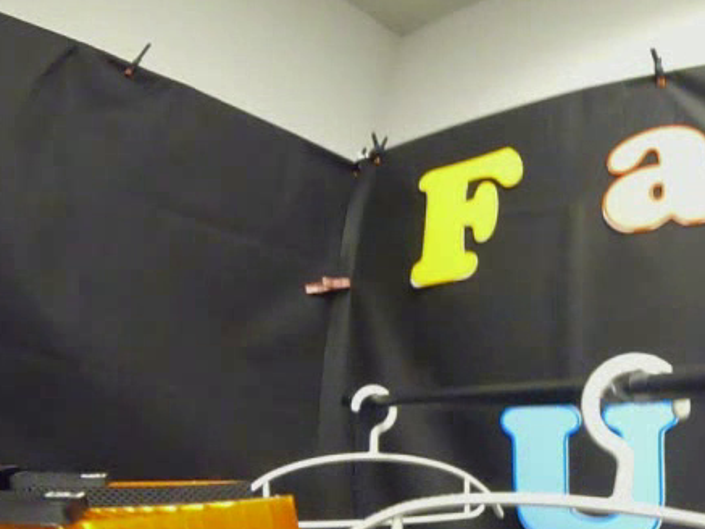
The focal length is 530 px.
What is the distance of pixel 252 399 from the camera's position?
3.605 ft

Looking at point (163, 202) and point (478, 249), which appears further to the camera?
point (163, 202)

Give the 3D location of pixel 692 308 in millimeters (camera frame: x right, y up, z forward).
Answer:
(509, -71, 653)

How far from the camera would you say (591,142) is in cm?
93.1

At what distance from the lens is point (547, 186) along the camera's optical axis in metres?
0.96

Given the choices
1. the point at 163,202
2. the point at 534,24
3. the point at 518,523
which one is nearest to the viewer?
the point at 518,523

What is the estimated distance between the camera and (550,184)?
0.96 metres

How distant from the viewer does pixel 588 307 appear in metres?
0.79

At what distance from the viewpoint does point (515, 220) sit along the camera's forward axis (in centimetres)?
98.6

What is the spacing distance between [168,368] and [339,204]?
2.133 ft

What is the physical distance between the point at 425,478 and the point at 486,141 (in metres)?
0.84

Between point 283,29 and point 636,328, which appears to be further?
point 283,29

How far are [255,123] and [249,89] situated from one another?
62.9 cm

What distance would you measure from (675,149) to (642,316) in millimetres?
369

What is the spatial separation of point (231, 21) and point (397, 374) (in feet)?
6.31

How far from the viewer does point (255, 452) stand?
3.415 feet

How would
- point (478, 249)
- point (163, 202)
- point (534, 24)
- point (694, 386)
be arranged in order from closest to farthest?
1. point (694, 386)
2. point (478, 249)
3. point (163, 202)
4. point (534, 24)

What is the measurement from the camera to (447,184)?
117.9 cm

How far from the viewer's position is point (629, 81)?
36.80 inches

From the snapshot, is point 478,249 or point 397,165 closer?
point 478,249

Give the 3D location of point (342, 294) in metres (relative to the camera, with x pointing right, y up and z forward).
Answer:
(-0.024, -0.078, 1.236)

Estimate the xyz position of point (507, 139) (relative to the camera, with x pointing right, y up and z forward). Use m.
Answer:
(0.330, 0.325, 1.107)

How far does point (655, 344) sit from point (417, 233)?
632mm
